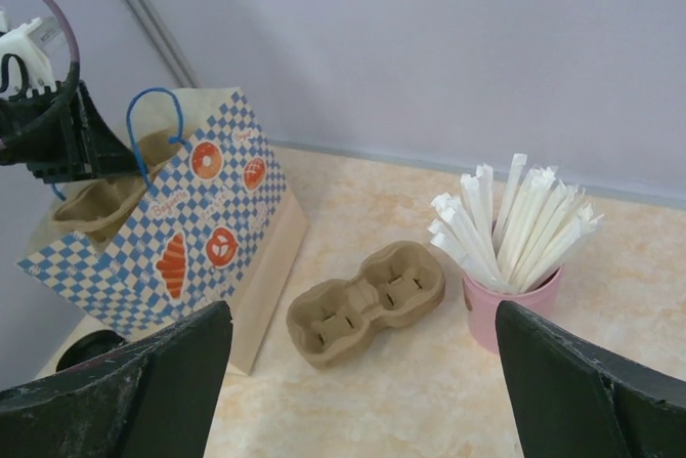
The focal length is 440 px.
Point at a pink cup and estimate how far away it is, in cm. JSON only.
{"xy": [481, 299], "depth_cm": 48.8}
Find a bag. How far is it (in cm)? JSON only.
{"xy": [159, 248], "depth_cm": 47.2}
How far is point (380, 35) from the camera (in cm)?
65.8
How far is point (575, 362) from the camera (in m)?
0.09
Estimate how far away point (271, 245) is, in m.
0.68
